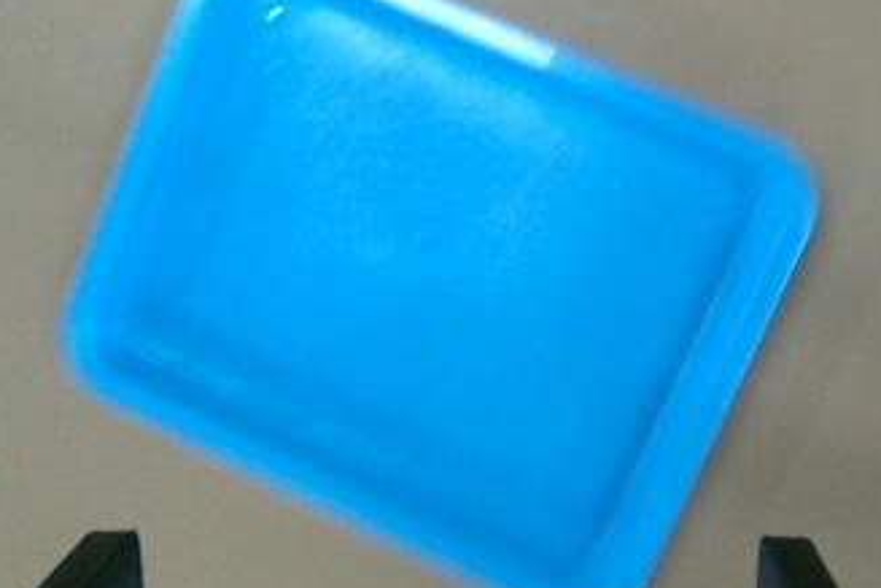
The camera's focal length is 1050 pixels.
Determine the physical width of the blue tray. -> About 33.2 cm
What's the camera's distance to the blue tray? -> About 54.9 cm
